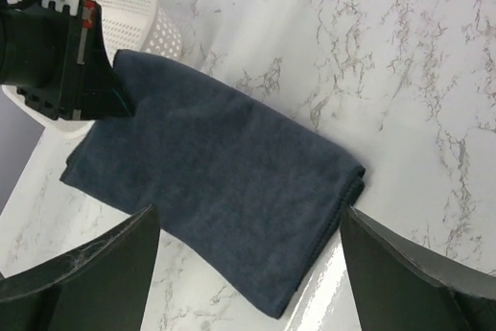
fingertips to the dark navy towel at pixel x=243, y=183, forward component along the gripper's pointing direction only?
162mm
